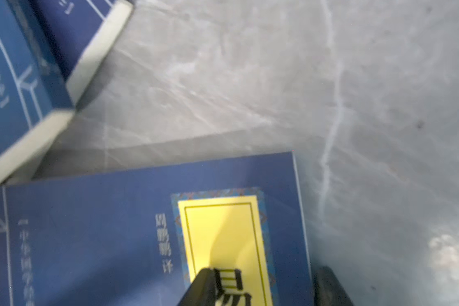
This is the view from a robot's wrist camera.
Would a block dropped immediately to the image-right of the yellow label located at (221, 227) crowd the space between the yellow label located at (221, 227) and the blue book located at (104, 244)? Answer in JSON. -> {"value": "no"}
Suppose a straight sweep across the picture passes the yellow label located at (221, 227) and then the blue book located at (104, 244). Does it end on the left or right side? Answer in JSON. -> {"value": "left"}
